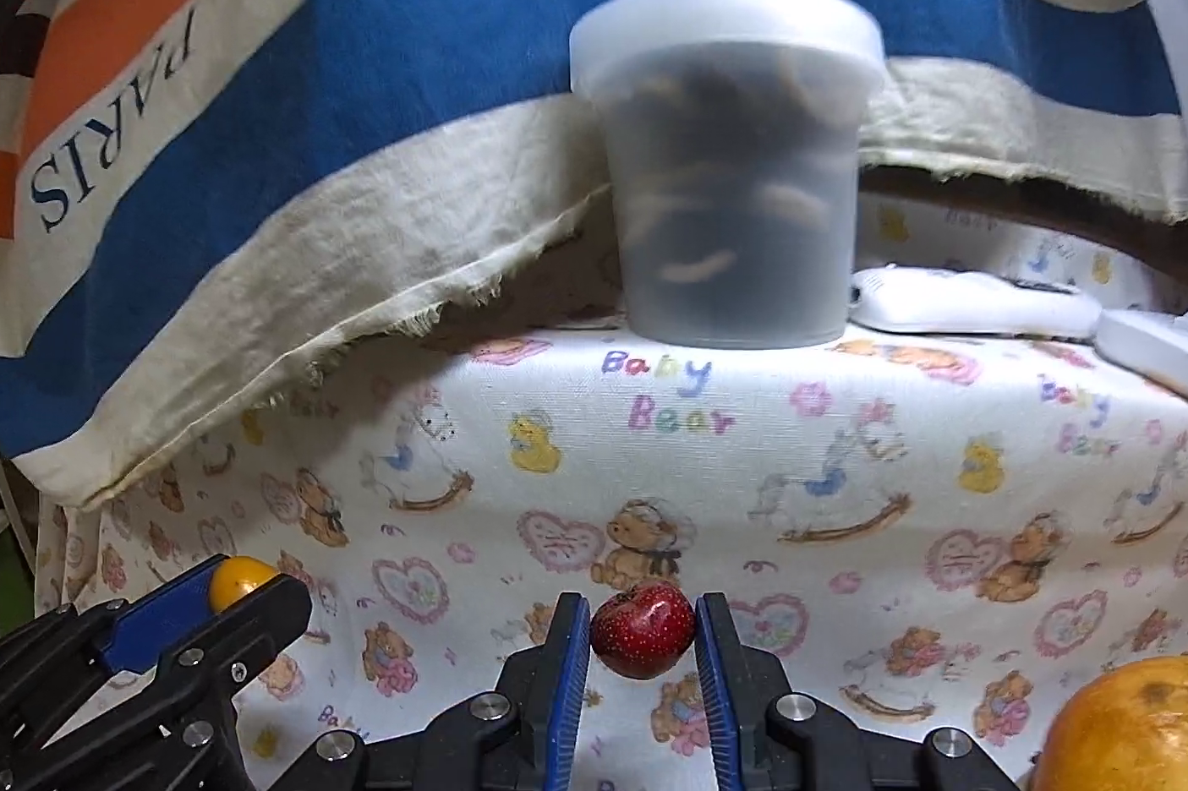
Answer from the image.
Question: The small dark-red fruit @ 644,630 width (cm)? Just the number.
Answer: 2.5

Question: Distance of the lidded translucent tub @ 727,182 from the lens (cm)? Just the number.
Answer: 12.5

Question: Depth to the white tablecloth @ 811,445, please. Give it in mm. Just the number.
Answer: 135

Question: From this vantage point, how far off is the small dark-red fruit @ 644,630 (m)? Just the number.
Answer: 0.113

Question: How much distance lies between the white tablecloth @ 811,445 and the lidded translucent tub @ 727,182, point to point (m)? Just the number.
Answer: 0.076

